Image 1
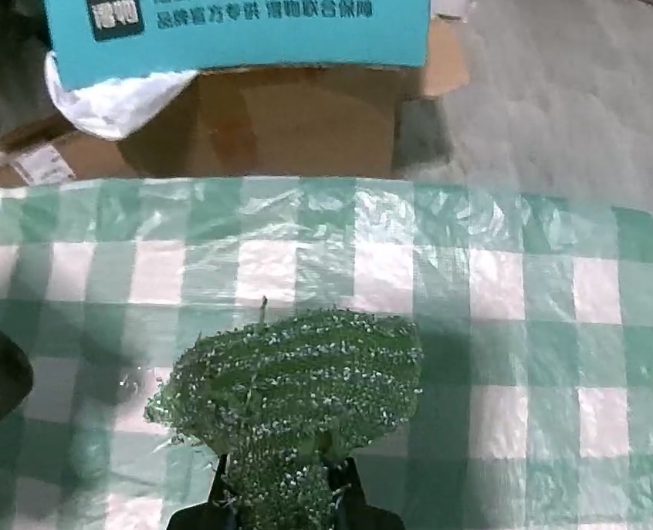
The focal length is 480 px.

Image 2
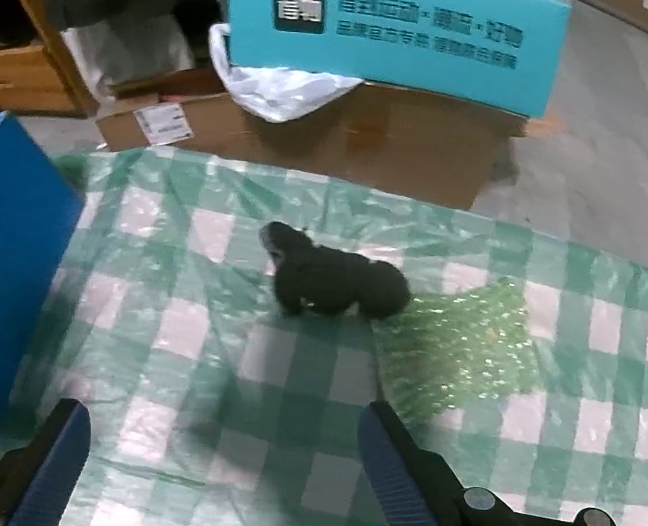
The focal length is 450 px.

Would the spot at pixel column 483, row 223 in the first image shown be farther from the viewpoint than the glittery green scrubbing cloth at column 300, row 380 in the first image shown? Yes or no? yes
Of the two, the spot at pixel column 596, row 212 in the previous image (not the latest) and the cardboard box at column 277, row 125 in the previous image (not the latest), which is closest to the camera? the spot at pixel column 596, row 212 in the previous image (not the latest)
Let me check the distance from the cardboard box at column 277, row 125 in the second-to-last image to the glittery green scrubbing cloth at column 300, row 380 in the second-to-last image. 43.3 centimetres
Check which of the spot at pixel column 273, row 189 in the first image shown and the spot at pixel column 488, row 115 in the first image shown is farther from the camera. the spot at pixel column 488, row 115 in the first image shown
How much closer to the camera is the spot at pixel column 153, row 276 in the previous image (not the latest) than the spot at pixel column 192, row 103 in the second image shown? 38.7 centimetres
